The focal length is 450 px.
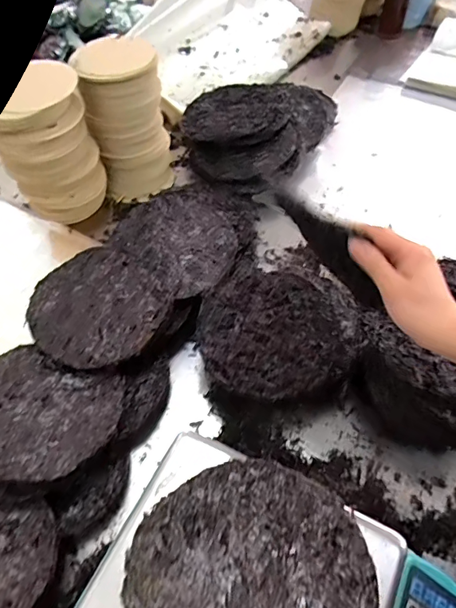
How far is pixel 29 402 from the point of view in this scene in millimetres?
578

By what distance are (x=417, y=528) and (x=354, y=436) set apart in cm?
13.0

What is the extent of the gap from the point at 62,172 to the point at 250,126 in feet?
1.26

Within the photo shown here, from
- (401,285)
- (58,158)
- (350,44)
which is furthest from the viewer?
(350,44)

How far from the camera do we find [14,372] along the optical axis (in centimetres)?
60.5

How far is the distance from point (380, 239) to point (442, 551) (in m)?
0.40

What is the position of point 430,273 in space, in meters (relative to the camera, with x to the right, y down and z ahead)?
(0.174, -0.026, 0.388)

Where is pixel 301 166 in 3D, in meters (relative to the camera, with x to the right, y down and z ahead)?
(0.142, -0.266, 0.875)

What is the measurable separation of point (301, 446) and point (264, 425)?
0.06 metres

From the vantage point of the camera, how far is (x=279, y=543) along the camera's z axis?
389 mm

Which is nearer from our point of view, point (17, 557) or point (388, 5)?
point (17, 557)

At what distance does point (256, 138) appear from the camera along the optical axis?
89.5 cm

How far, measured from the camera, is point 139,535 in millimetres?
396

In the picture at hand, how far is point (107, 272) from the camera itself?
2.241 feet

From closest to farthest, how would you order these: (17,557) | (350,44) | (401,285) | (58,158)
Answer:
1. (401,285)
2. (17,557)
3. (58,158)
4. (350,44)

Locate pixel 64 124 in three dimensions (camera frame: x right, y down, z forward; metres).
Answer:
(-0.256, -0.281, 0.704)

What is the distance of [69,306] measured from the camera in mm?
654

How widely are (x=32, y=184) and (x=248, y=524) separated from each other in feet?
2.09

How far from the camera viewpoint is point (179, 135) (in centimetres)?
99.5

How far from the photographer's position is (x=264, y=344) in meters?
0.62

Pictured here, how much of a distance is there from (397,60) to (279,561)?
1.25 meters

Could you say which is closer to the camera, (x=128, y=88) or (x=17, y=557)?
(x=17, y=557)

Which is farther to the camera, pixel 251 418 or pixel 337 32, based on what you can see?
pixel 337 32
